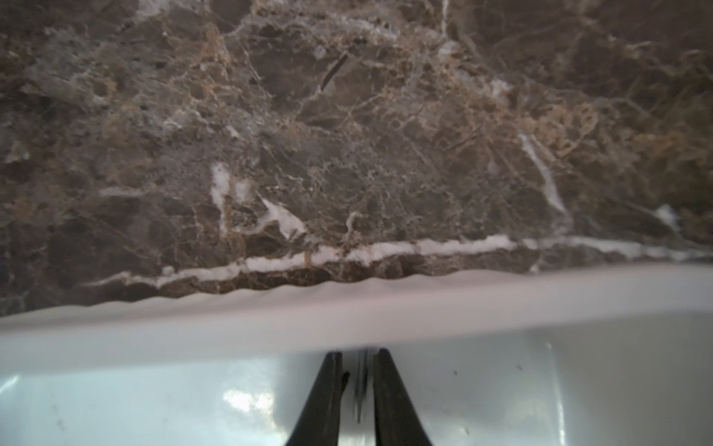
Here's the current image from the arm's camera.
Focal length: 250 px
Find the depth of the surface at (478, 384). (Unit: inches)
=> 3.8 inches.
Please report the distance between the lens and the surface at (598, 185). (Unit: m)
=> Roughly 0.101 meters from the viewpoint.
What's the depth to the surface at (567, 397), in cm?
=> Roughly 9.7 centimeters.
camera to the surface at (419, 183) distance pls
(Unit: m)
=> Roughly 0.102 meters.
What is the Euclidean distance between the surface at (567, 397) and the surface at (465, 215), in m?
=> approx 0.076 meters
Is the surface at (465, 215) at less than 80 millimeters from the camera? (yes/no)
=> no
